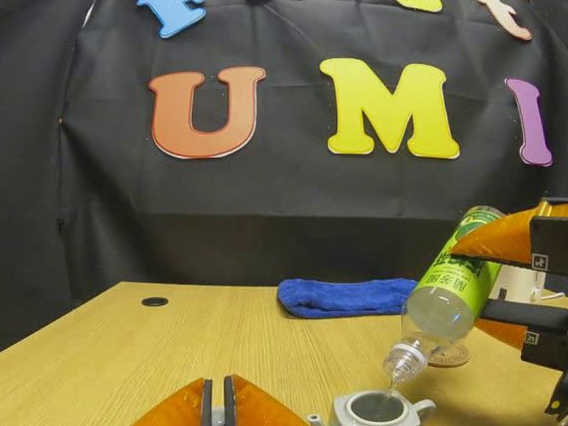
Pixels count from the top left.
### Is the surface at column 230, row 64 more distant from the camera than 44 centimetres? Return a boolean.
true

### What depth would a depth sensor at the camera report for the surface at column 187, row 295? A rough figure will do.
About 60 centimetres.

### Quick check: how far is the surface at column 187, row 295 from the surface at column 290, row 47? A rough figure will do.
approx 74 centimetres

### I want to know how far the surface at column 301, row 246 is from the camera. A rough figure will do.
Approximately 69 centimetres.

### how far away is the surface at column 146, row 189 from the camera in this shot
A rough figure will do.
Its depth is about 71 centimetres.

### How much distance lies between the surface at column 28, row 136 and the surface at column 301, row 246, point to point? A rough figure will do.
I get 74 centimetres.

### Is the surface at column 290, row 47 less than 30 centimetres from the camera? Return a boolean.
false

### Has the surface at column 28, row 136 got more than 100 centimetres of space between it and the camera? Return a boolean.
false

